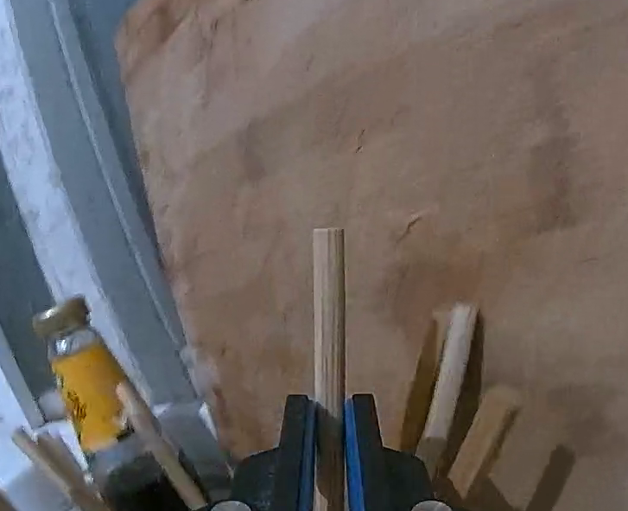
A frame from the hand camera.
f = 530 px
What depth would a depth sensor at the camera report for the surface at 61,203 in cm?
=> Close to 34.3 centimetres.
Looking at this photo, what's the depth of the surface at 288,20 in cm?
=> 17.9 centimetres from the camera.
how far past the surface at 599,32 is the surface at 407,352, depth-wise
(in cm)
=> Around 6.6 centimetres, I think.
What is the true 3D distance from the surface at 599,32 to the surface at 152,474 in cm?
=> 27.7 centimetres or so.
How far is the surface at 152,474 from where the picture was taken in cm?
=> Around 25.9 centimetres.
Who's closer to the camera, the surface at 383,211 or the surface at 41,247?
=> The surface at 383,211 is the nearer one.
distance from the surface at 41,247 to the surface at 407,352 in cm?
=> Approximately 30.7 centimetres.
Estimate the true distance between the surface at 61,203 and the surface at 383,211. (in cm)
=> Roughly 26.7 centimetres in a straight line.
